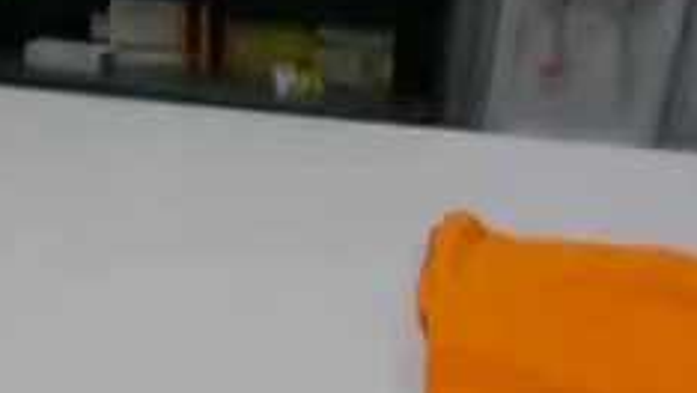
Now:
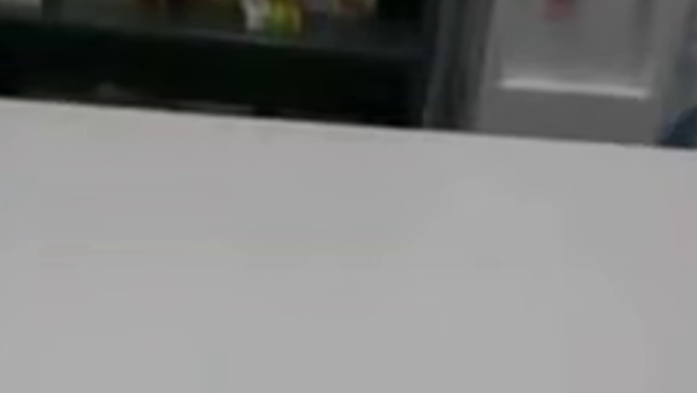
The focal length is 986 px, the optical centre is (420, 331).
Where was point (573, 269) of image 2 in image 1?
[456, 205]
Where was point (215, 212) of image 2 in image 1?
[208, 164]
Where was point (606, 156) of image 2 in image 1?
[504, 145]
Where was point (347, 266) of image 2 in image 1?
[294, 196]
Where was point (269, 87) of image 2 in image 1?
hidden
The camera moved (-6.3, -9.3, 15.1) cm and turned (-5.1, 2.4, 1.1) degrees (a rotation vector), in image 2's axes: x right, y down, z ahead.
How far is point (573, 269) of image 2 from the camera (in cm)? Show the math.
Match in image 1: (456, 205)
Lens distortion: small
Corrected for the turn = (456, 205) rotated by (5.1, -2.4, -1.1) degrees = (412, 114)
Parallax in x = 412 − 573 = -161 px
Pixels from centre = 412 − 420 = -8 px
Depth = (focal length × move right − pixels from centre × move ahead) ÷ parallax = (986 × (-6.3) − (-8) × 15.1) ÷ (-161) = (-6211.8 − (-120.8)) ÷ (-161) = -6091 ÷ (-161) = 37.8 cm
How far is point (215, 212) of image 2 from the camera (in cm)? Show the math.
Match in image 1: (208, 164)
Lens distortion: small
Corrected for the turn = (208, 164) rotated by (5.1, -2.4, -1.1) degrees = (156, 75)
Parallax in y = 75 − 212 = -137 px
Pixels from centre = 75 − 331 = -256 px
Depth = (focal length × move down − pixels from centre × move ahead) ÷ parallax = (986 × (-9.3) − (-256) × 15.1) ÷ (-137) = (-9169.8 − (-3865.6)) ÷ (-137) = -5304.2 ÷ (-137) = 38.7 cm
